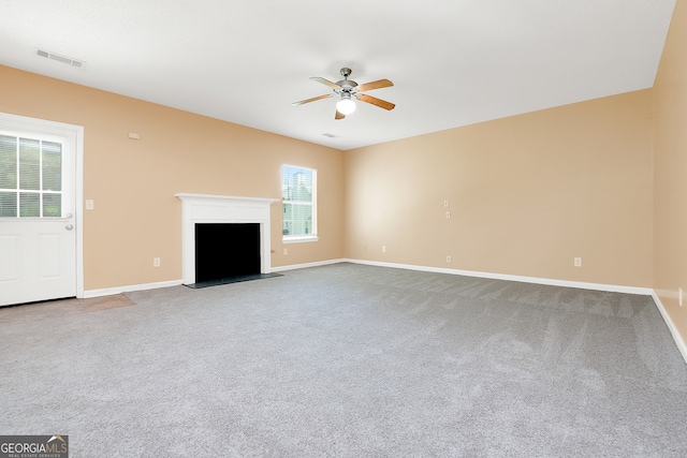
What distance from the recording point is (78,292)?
12.7 ft

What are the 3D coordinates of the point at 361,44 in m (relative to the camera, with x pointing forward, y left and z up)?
(2.97, -0.16, 1.71)

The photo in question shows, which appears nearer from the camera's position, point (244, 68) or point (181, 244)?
point (244, 68)

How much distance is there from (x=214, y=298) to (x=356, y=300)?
67.5 inches

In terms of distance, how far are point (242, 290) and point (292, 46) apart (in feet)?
9.82

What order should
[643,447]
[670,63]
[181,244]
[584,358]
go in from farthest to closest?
[181,244], [670,63], [584,358], [643,447]

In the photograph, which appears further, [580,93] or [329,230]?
[329,230]

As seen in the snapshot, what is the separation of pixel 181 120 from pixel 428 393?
4824 mm

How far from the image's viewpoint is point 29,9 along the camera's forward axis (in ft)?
8.14

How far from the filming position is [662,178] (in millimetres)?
3215

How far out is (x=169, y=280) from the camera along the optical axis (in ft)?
15.1

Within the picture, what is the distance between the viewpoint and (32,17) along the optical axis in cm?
258

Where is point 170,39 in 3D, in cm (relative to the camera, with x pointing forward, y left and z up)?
(288, 156, 171)

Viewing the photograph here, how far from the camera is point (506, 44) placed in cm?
296

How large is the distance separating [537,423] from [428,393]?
493 millimetres

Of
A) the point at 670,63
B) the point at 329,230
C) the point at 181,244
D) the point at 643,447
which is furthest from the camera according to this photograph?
the point at 329,230

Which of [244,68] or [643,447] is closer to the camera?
[643,447]

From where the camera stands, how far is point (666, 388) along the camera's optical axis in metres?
1.73

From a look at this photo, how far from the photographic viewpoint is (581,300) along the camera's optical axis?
3.65 meters

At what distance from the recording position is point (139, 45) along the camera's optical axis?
298cm

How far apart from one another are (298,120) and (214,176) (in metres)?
1.61

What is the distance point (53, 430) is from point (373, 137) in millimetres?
5813

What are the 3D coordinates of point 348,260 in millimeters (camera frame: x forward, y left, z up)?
(7336, -110, -711)
